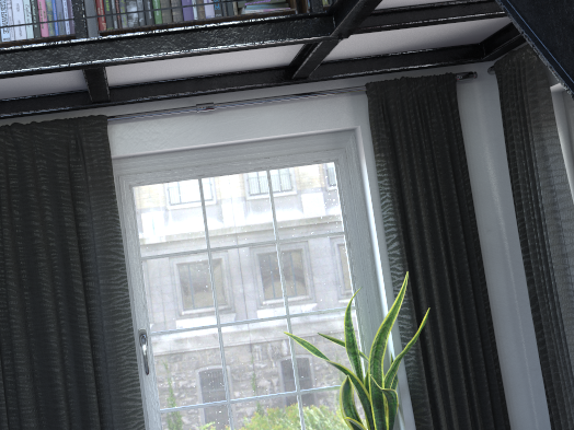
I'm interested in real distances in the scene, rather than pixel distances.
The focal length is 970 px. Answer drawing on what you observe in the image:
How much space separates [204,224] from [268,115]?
0.58 meters

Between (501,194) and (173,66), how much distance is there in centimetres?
161

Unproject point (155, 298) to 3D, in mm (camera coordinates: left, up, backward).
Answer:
(599, -378, -4400)

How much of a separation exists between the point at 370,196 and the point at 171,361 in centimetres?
116

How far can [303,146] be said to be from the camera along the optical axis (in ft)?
14.8

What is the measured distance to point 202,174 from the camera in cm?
443

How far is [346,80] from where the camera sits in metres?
4.44

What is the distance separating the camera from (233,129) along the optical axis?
4.35m

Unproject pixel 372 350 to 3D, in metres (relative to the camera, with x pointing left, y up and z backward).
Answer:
(-0.35, -0.57, -4.20)

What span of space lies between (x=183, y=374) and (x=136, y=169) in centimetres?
95

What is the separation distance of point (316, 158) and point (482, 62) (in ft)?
2.87

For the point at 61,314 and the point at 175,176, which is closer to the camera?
the point at 61,314

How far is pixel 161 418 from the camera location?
438cm

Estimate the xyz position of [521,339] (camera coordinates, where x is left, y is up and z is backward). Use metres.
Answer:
(-1.03, -0.55, -4.49)

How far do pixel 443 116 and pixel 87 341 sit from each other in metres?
1.85

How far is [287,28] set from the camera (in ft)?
11.4

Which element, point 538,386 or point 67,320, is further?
point 538,386

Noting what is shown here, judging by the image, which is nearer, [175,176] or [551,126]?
[551,126]

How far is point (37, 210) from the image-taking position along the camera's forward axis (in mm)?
4082

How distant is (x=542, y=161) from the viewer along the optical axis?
3933 mm

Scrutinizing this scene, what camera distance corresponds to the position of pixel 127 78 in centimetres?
407
